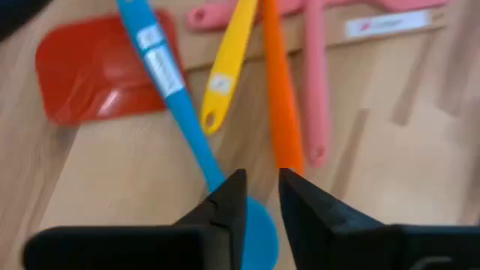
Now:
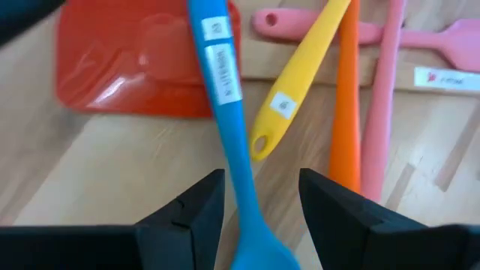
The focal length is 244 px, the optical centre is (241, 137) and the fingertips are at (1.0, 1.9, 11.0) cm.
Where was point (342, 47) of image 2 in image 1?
[264, 23]
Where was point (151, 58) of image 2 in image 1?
[113, 72]
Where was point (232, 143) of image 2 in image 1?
[186, 125]
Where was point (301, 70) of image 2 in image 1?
[228, 52]
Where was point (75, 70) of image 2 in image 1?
[58, 97]
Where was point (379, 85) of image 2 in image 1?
[308, 48]
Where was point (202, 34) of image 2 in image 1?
[141, 43]
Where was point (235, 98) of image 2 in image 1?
[177, 88]
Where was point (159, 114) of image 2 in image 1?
[129, 114]
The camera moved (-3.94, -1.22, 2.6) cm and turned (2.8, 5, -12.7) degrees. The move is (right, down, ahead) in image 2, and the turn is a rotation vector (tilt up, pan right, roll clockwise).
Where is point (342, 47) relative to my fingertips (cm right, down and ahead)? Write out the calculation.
Same point in image 1: (264, 23)
Lens distortion: small
With the camera's turn undone = (264, 23) rotated by (-2.8, -5, 12.7) degrees = (265, 43)
Parallax in x = 265 - 342 = -77 px
Pixels from centre = 265 - 241 = 24 px
Depth = (focal length · move right - pixels from centre · move ahead) / parallax = (244 · (-3.94) - 24 · 2.6) / (-77) = (-961.36 - 62.4) / (-77) = -1023.76 / (-77) = 13.3 cm
Right of the camera = (x - centre x) · depth / focal length = (342 - 241) · 13.3 / 244 = 5.5 cm
Down from the camera = (y - centre y) · depth / focal length = (47 - 137) · 13.3 / 244 = -4.9 cm
From the fingertips = (right, down, depth) - fingertips = (5.5, -4.9, 13.3) - (1.0, 1.9, 11.0) = (4.5, -6.8, 2.3) cm
Is that point where the fingertips would close? no
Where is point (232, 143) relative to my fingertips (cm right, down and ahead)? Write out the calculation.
Same point in image 1: (186, 125)
Lens distortion: small
With the camera's turn undone = (186, 125) rotated by (-2.8, -5, 12.7) degrees = (166, 122)
Parallax in x = 166 - 232 = -66 px
Pixels from centre = 166 - 241 = -75 px
Depth = (focal length · move right - pixels from centre · move ahead) / parallax = (244 · (-3.94) - (-75) · 2.6) / (-66) = (-961.36 - (-195)) / (-66) = -766.36 / (-66) = 11.6 cm
Right of the camera = (x - centre x) · depth / focal length = (232 - 241) · 11.6 / 244 = -0.4 cm
Down from the camera = (y - centre y) · depth / focal length = (143 - 137) · 11.6 / 244 = 0.3 cm
From the fingertips = (right, down, depth) - fingertips = (-0.4, 0.3, 11.6) - (1.0, 1.9, 11.0) = (-1.4, -1.6, 0.6) cm
Is that point where the fingertips would close? maybe
